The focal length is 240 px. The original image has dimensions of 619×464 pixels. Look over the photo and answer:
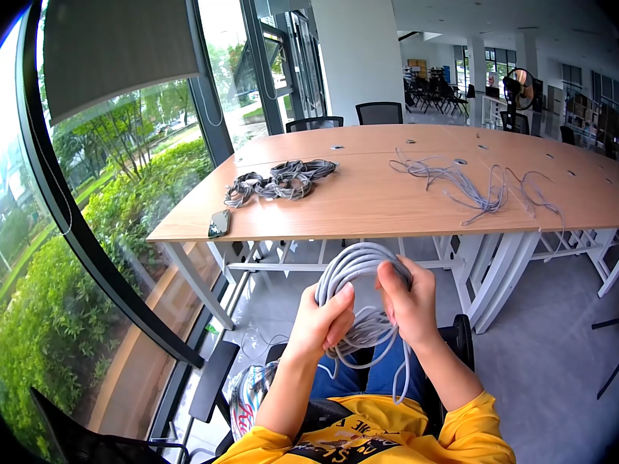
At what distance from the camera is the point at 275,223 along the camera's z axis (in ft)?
2.331

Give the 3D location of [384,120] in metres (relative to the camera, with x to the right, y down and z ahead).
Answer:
(0.744, -1.126, 2.129)

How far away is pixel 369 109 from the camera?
2111mm

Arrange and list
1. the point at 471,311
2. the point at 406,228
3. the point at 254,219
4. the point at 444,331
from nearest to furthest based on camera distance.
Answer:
the point at 444,331
the point at 406,228
the point at 254,219
the point at 471,311

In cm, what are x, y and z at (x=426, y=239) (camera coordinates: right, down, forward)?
(101.0, 6.7, 189.1)

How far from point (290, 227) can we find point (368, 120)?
6.357 ft

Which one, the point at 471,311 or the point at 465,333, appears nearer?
the point at 465,333

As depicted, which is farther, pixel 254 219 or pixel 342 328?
pixel 254 219

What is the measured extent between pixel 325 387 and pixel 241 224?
21.03 inches

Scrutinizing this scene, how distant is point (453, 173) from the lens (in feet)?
2.355

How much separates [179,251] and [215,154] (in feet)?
2.771

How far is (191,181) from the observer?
1.802m

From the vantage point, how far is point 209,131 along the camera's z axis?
4.579 feet

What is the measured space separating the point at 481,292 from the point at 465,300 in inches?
6.63

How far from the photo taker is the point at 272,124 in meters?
2.458

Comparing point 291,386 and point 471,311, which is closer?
point 291,386

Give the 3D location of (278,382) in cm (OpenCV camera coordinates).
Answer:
(-4.0, 19.4, 26.2)

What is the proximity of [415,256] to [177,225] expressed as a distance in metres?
1.869

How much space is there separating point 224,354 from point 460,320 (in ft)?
1.939

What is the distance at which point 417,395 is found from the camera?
0.415m

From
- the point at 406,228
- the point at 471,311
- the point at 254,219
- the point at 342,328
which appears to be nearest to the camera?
the point at 342,328

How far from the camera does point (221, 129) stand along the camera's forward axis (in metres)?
1.394

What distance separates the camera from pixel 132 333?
0.982m
